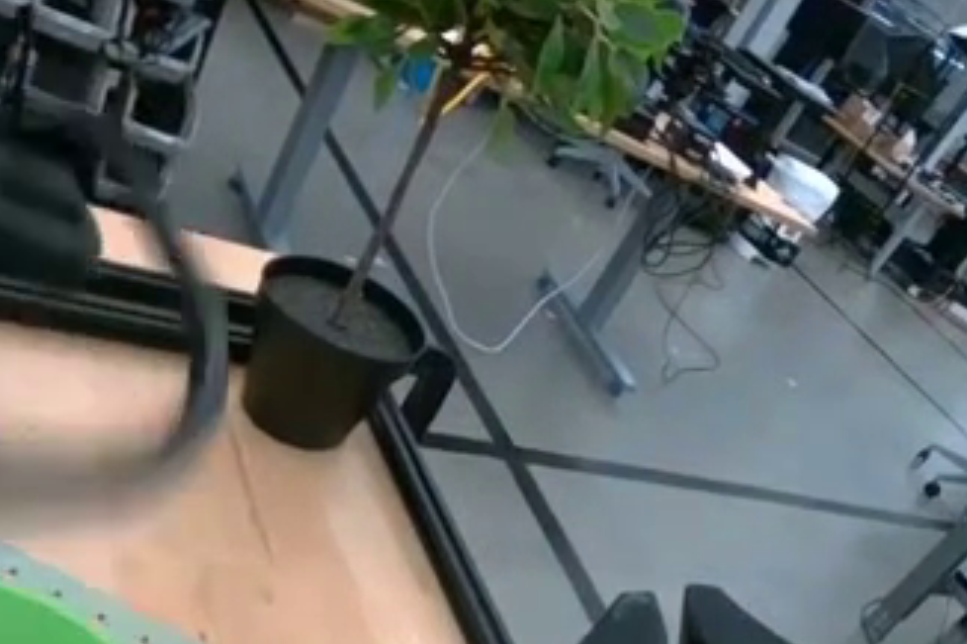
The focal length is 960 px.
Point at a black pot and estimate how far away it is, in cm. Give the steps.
Position in the image: (318, 381)
Edges: (255, 321), (382, 393)
Span in pixels = √((382 − 255)² + (393 − 321)²) = 146 px
Real span ≈ 9.5 cm
Distance = focal length × real span / span in pixels = 960 × 9.5 / 146 = 62.5 cm
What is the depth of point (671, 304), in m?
4.09
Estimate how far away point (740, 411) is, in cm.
356.0
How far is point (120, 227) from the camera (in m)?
0.76
